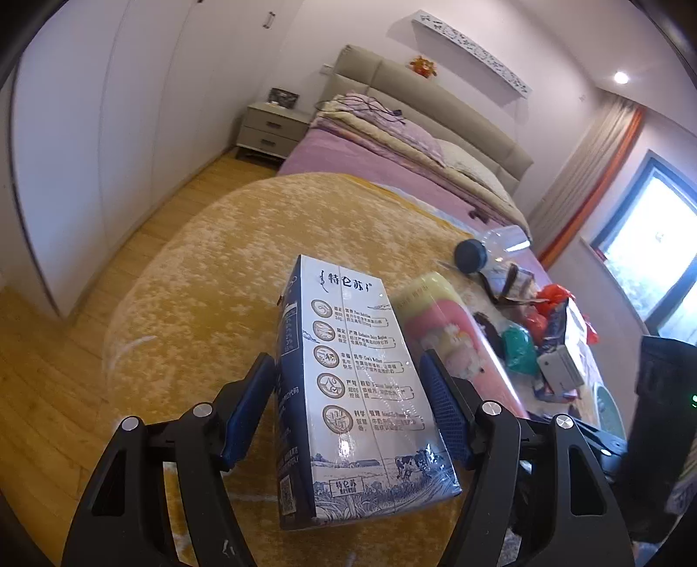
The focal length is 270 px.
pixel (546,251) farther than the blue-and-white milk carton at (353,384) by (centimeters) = 186.5
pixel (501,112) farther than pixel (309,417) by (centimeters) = 159.0
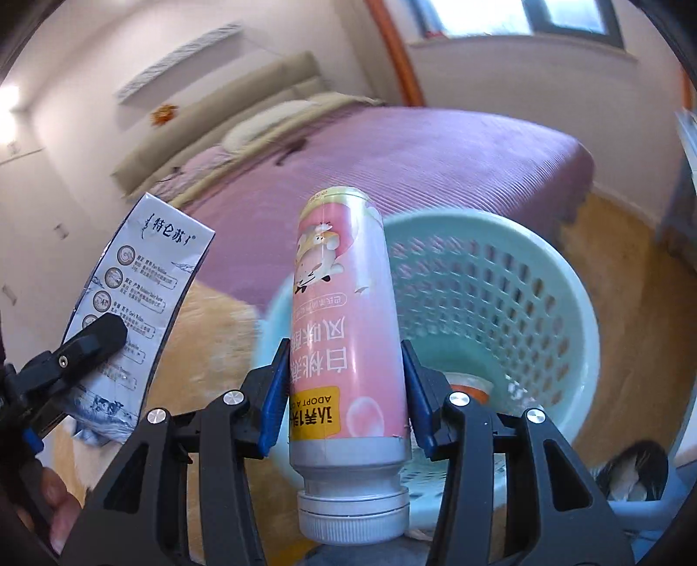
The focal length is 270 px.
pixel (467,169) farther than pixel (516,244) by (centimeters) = 39.5
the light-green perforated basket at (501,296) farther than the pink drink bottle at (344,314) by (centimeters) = 14.4
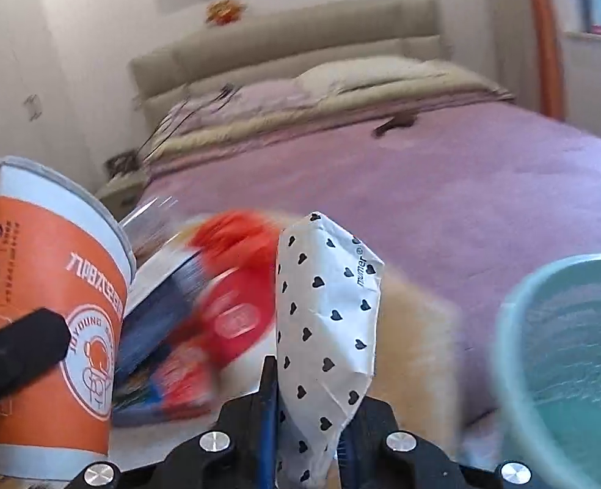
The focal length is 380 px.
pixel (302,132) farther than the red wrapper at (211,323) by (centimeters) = 126.4
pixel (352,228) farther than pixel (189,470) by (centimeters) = 70.2
